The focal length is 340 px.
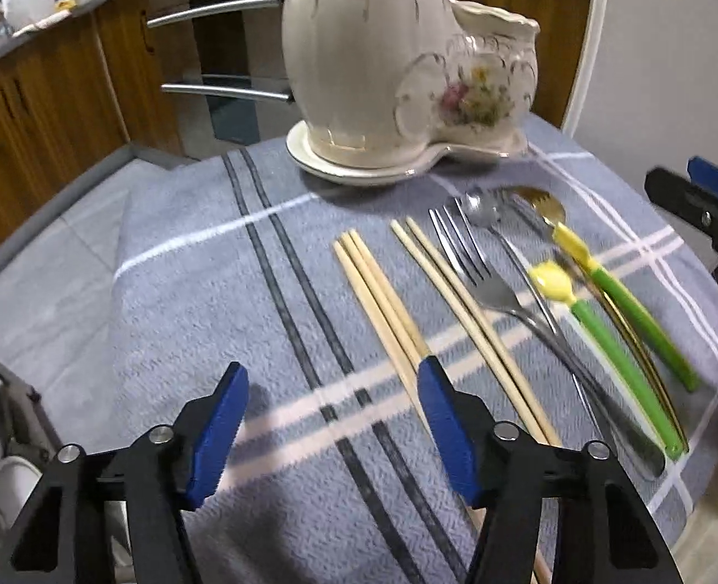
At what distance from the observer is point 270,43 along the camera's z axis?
1.760 feet

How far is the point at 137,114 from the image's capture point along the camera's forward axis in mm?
952

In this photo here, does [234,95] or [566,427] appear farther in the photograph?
[234,95]

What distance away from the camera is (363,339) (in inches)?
5.67

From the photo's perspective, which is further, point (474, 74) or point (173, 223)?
point (173, 223)

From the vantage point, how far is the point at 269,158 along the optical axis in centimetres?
22.6

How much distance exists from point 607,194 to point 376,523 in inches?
11.79

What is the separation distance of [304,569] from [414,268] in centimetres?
14.2

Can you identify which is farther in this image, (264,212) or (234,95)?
(234,95)

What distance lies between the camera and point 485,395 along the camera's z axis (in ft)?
0.42

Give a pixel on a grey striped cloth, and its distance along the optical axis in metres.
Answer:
(234, 270), 0.163 metres

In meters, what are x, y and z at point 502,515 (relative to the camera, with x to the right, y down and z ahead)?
(0.028, 0.042, 0.050)

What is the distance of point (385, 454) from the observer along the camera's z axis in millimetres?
114

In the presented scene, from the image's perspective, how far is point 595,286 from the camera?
0.17 metres

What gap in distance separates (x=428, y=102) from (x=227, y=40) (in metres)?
0.70

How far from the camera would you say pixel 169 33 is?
606 millimetres

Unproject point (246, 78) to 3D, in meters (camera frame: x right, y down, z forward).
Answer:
(-0.247, -0.486, 0.631)
